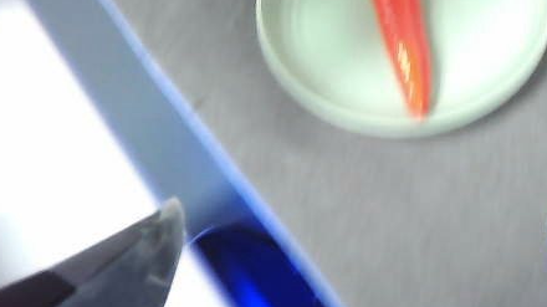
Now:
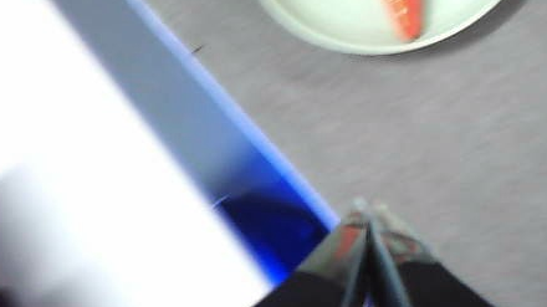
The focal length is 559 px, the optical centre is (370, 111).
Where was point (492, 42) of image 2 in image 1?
[504, 127]
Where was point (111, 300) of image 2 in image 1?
out of view
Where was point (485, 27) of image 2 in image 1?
[497, 110]
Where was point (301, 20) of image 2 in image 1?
[308, 86]
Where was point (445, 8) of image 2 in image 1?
[457, 86]
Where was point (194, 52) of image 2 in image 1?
[195, 108]
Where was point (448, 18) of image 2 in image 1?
[460, 97]
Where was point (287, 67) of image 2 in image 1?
[289, 133]
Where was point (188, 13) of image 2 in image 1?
[190, 67]
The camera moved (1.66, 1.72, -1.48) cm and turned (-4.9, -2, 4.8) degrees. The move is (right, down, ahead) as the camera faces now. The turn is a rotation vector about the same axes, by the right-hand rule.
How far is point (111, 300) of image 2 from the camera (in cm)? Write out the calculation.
Same point in image 1: out of view, so can't triangulate
Depth ≈ 34.6 cm
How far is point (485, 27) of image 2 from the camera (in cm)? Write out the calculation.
Same point in image 1: (497, 110)
Lens distortion: small
Without the rotation = (497, 110) rotated by (4.9, 2, -4.8) degrees = (516, 50)
Parallax in x = 516 − 485 = 31 px
Pixels from centre = 516 − 370 = 146 px
Depth = (focal length × move right − pixels from centre × move ahead) / parallax = (559 × 1.66 − 146 × (-1.48)) / 31 = (927.94 − (-216.08)) / 31 = 1144.02 / 31 = 36.9 cm
